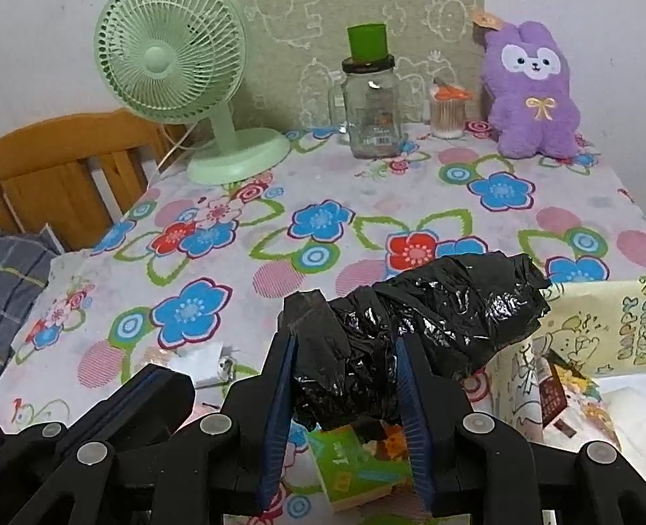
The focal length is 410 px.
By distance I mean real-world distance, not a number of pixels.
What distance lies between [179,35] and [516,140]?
452 mm

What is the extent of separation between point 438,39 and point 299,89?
0.250 metres

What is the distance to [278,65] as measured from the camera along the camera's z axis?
637mm

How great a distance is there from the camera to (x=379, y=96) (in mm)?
508

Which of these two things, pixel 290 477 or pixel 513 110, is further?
pixel 513 110

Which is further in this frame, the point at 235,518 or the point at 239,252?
the point at 239,252

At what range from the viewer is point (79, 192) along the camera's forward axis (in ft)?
2.824

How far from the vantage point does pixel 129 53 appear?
1.400 feet

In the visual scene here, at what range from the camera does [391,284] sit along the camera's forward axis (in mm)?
141

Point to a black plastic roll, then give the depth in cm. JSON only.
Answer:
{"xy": [416, 326], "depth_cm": 12.6}

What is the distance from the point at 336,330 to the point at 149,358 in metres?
0.276

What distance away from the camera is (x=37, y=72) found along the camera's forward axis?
2.267 ft

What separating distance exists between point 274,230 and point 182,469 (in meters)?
0.411

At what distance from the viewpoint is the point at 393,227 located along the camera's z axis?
43.3cm

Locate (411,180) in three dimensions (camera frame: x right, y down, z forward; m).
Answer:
(0.111, -0.104, 0.505)

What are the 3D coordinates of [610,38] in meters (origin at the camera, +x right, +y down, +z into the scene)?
(0.468, -0.364, 0.476)

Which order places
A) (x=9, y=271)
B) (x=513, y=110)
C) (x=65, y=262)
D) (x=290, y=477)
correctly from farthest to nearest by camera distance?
(x=9, y=271) > (x=65, y=262) > (x=513, y=110) > (x=290, y=477)

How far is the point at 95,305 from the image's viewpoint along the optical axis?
417 millimetres
